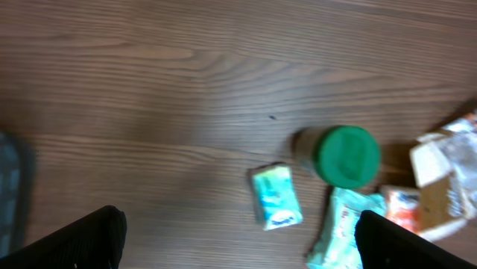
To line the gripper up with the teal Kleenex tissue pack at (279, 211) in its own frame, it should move 4.8 cm to the right and 13.9 cm down.
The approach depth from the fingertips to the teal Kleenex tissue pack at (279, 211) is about 15.1 cm.
